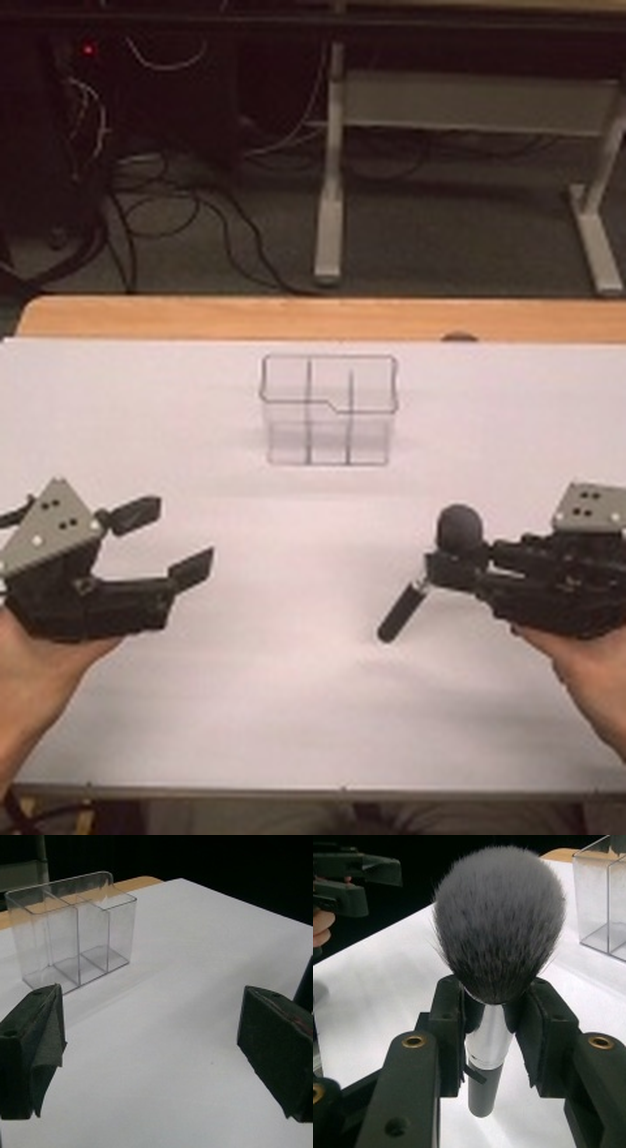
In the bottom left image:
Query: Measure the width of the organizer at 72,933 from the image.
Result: 13.4 centimetres
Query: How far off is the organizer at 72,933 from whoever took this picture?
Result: 27.6 centimetres
